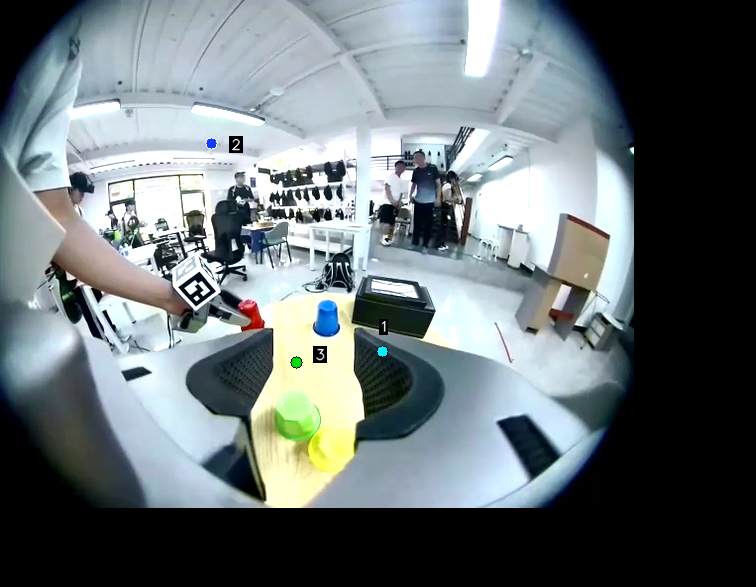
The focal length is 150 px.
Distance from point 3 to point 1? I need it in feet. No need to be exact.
1 foot

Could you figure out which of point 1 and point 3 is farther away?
point 3

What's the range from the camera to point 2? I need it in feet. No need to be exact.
9 feet

